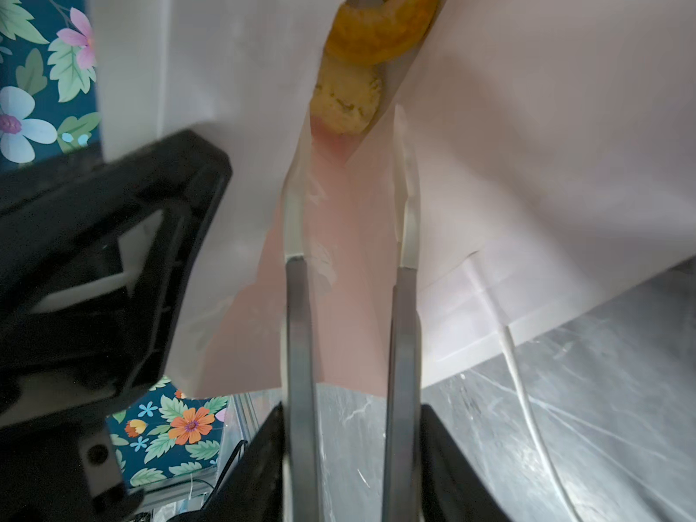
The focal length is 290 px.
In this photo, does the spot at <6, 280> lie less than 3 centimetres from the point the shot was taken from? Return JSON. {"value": false}
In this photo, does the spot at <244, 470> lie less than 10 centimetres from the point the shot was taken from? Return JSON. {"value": true}
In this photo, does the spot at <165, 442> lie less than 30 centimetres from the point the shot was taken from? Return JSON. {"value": false}
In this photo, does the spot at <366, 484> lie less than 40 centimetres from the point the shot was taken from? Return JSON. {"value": true}
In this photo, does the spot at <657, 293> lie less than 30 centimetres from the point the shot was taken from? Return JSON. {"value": true}
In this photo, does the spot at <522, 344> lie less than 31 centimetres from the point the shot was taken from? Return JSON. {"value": true}
